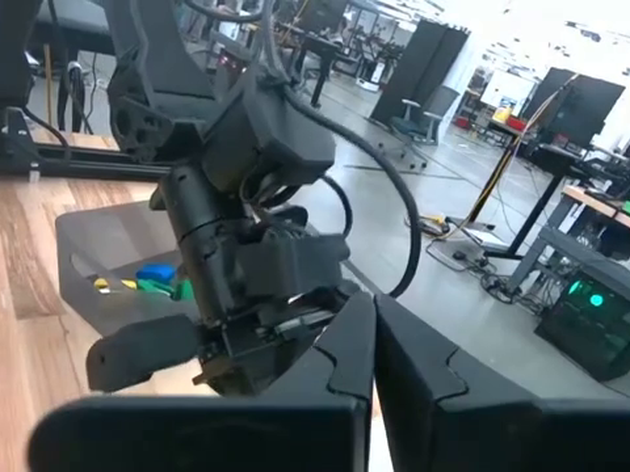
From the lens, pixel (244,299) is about 0.26 m away.
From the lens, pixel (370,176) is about 4.42 m away.
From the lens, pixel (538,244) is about 2.96 m away.
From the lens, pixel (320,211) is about 3.21 m away.
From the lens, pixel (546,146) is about 3.01 m away.
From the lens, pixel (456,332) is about 2.40 m away.
